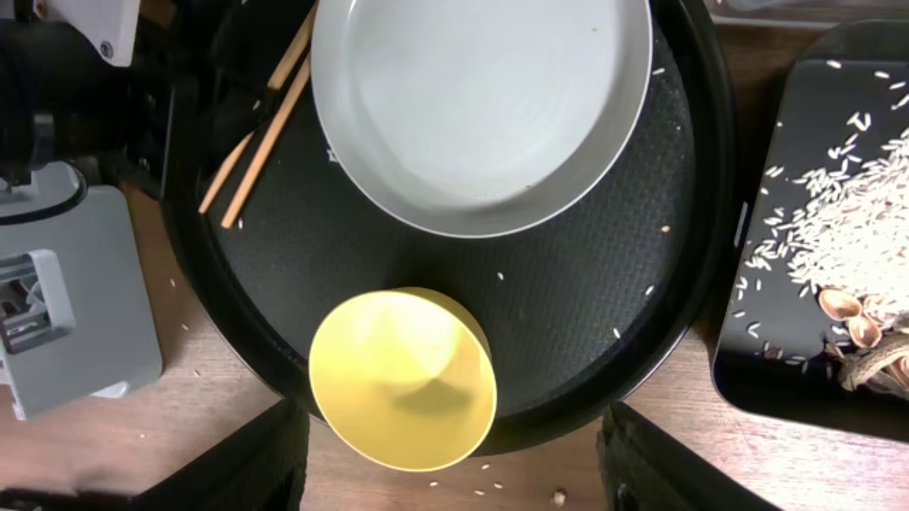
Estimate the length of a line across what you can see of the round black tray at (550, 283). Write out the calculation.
True size ≈ 34.8 cm
Opposite edges: (215, 321), (731, 186)
Size in pixels = √((731 − 215)² + (321 − 186)²) = 533 px
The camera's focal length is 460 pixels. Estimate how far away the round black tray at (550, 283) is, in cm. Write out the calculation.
Depth = focal length × true size ÷ size in pixels = 460 × 34.8 ÷ 533 = 30.0 cm
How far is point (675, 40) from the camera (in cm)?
23.1
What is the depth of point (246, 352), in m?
0.345
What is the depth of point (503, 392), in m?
0.314
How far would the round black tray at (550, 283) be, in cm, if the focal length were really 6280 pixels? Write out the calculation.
Depth = focal length × true size ÷ size in pixels = 6280 × 34.8 ÷ 533 = 410.0 cm
